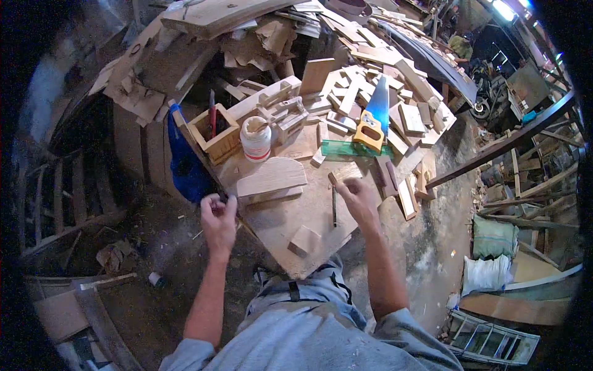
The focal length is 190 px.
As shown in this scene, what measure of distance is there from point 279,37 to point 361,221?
0.887m

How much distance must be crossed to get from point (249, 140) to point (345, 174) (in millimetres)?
286

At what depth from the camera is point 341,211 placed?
0.534 metres

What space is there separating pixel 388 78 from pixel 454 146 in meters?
2.255

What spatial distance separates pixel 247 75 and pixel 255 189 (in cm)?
66.6

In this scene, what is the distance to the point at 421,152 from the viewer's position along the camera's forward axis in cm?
64.5

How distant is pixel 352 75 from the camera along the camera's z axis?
0.672 metres

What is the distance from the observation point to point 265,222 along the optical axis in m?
0.498

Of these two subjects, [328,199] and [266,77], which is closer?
[328,199]

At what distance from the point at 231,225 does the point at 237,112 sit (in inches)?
13.56

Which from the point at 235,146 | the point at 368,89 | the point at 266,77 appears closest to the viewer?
the point at 235,146

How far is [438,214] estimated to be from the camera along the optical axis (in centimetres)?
164.3

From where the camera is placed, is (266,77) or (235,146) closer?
(235,146)

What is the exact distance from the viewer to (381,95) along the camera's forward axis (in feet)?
2.005

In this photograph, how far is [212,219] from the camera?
34.9 centimetres

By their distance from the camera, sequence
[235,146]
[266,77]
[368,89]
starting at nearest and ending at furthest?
1. [235,146]
2. [368,89]
3. [266,77]

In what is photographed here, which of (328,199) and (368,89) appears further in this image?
(368,89)

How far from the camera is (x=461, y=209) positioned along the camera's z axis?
5.512 feet

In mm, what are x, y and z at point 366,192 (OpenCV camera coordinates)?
(142, 1, 397)

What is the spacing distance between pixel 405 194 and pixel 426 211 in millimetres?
379

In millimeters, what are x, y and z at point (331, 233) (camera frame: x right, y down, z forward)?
(84, 115, 512)

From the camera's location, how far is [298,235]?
485mm

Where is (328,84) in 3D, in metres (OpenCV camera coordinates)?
(0.111, -0.426, 0.668)
